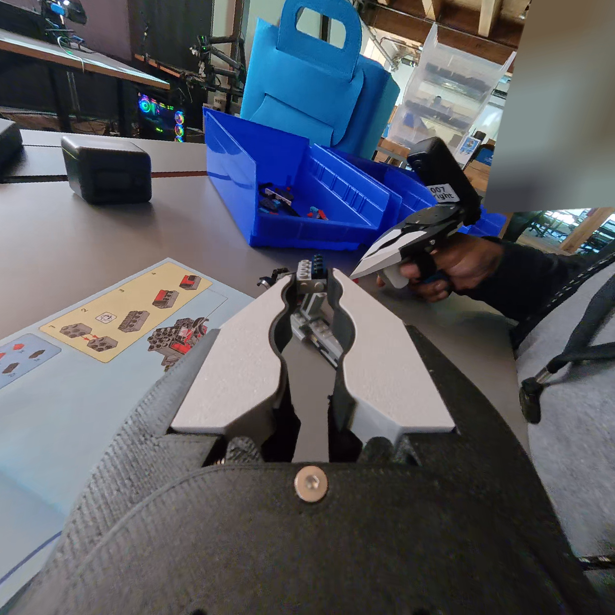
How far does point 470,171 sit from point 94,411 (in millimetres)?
1782

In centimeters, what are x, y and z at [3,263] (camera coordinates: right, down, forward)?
(-23.6, -3.4, 21.0)

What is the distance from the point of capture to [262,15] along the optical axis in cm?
422.6

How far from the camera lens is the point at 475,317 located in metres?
0.41

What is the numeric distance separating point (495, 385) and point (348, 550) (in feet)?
1.06

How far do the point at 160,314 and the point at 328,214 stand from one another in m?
0.38

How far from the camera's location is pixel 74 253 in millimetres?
241

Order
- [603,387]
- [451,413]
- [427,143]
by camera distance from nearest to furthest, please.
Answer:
[451,413]
[603,387]
[427,143]

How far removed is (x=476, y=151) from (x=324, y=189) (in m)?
1.39

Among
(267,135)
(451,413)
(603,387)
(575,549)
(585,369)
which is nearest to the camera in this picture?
(451,413)

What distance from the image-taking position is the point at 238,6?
3.79 metres

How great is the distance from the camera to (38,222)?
258 millimetres

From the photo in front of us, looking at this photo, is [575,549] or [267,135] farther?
[267,135]

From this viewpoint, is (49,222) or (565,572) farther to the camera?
(49,222)

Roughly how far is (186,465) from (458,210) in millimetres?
359

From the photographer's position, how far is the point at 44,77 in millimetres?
2453

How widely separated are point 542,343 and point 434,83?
5.687 feet

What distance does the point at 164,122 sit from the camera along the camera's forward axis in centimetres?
284.6

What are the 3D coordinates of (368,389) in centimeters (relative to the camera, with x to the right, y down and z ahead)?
(1.7, 2.2, 7.3)

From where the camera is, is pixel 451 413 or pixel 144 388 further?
pixel 144 388

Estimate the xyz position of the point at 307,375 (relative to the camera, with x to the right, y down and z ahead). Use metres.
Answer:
(0.000, 0.056, 0.221)

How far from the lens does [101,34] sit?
2.73m

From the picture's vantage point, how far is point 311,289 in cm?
13.9
